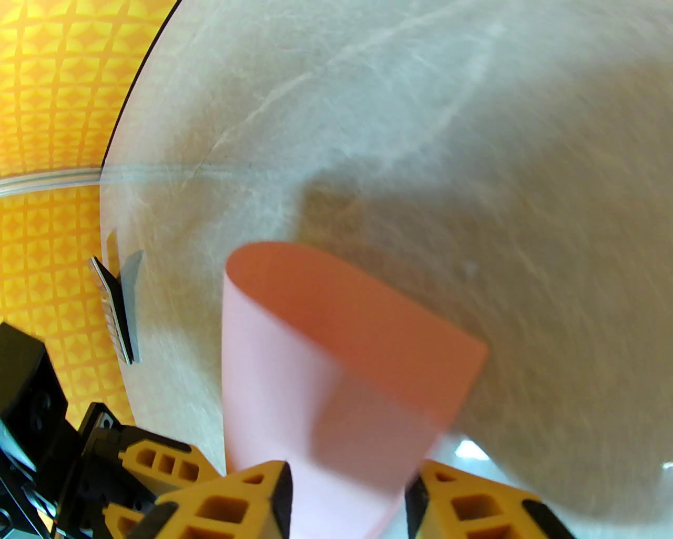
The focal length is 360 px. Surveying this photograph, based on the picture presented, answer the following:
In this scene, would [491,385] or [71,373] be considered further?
[71,373]

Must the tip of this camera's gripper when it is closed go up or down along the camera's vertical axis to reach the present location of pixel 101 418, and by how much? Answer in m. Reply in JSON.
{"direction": "down", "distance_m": 0.024}

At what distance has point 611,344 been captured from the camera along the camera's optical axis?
64 mm

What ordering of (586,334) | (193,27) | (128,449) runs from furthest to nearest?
(193,27) > (128,449) > (586,334)

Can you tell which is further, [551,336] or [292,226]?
[292,226]

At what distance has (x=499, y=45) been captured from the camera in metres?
0.069

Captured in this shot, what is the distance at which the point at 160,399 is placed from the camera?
1.207ft

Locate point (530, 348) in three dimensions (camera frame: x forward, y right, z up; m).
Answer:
(0.079, 0.048, -0.015)

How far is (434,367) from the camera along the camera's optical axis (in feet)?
0.310

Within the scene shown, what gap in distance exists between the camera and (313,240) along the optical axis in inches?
5.15

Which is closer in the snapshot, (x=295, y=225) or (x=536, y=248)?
(x=536, y=248)

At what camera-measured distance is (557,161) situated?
2.66 inches

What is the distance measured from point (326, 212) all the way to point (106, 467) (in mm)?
168

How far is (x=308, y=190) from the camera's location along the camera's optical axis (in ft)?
0.424

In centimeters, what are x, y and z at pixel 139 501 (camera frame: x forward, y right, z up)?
(14.7, -11.8, -12.2)

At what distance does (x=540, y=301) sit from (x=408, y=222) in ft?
0.145

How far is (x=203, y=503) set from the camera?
0.202 feet

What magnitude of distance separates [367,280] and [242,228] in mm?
83

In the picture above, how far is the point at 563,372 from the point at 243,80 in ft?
0.613

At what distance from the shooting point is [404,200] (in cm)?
10.1

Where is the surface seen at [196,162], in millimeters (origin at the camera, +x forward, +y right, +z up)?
(201, -95, 82)

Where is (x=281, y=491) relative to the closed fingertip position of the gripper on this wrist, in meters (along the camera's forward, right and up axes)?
(-0.012, -0.018, -0.002)

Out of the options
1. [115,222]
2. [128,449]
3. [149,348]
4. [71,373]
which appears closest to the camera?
[128,449]

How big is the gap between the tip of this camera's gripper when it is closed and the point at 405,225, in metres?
0.071

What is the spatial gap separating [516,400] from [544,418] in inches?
0.39

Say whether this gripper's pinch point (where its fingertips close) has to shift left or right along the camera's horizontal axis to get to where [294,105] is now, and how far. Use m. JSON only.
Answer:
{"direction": "left", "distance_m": 0.022}

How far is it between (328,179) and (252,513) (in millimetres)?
106
